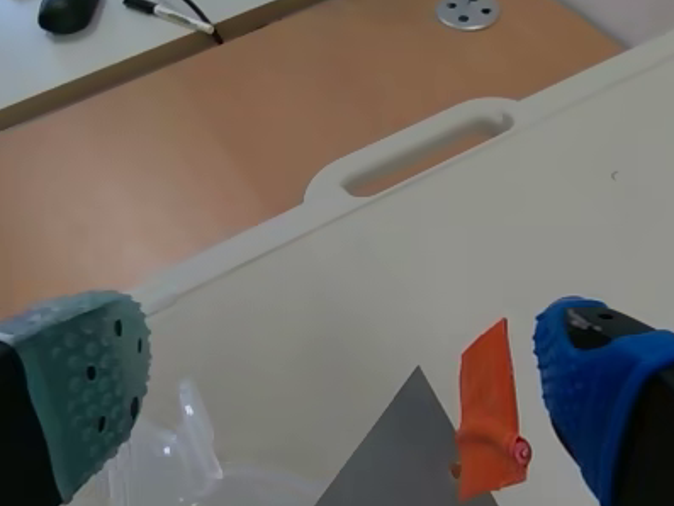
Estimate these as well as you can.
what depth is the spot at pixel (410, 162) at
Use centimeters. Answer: 37.0 cm.
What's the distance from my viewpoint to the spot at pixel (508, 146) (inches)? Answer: 13.7 in.
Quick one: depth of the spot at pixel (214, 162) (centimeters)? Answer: 69.5 cm.
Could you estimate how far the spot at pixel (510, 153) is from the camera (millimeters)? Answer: 345 mm.
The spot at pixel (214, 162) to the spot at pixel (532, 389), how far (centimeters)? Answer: 49.4 cm.
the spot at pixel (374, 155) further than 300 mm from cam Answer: Yes.
